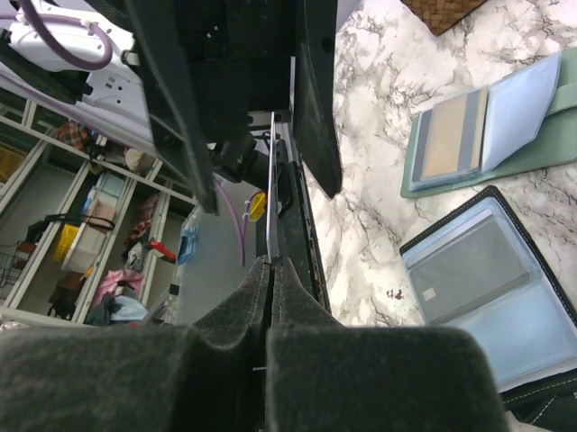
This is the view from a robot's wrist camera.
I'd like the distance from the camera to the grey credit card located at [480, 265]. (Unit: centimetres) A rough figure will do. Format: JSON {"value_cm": 27}
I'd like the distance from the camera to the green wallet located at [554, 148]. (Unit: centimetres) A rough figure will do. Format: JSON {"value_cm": 26}
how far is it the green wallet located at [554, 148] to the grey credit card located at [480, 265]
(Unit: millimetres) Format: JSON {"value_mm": 103}
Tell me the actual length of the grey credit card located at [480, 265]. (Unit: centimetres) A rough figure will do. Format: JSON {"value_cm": 9}
